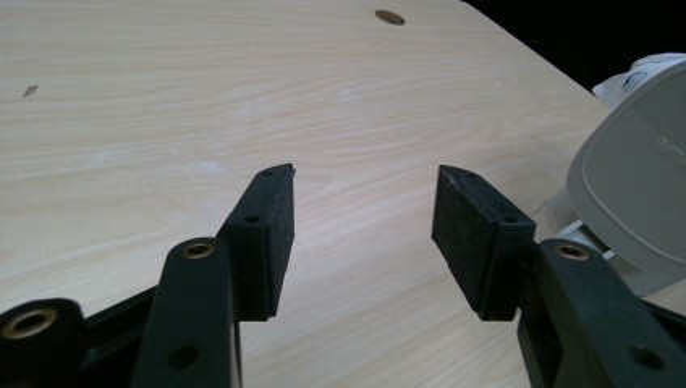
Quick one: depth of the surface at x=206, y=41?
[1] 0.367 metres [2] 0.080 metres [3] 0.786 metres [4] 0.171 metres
[1]
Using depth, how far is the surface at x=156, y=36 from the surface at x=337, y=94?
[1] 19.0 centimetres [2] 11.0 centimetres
[1]
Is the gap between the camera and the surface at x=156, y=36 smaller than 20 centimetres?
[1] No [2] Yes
[1]
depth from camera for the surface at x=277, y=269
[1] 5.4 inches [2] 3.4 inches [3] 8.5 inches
[2]
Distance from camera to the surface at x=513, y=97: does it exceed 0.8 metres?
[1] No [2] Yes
[1]
